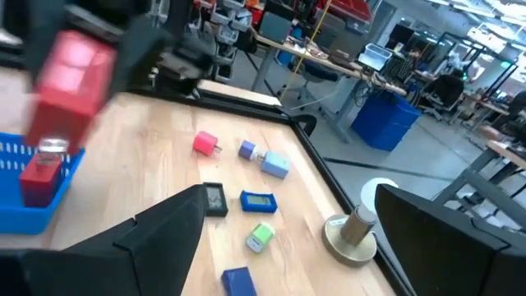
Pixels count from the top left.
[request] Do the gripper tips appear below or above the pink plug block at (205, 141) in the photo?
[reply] Below
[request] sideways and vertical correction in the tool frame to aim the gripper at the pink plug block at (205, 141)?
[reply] Left: 12.7 centimetres, down: 11.4 centimetres
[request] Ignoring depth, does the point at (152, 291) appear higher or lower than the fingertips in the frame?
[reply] Lower
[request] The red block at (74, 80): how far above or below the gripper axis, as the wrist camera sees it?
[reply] Up: 3.9 centimetres
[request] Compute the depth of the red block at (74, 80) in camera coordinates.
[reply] 14.5 centimetres
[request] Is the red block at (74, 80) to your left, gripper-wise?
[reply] Yes
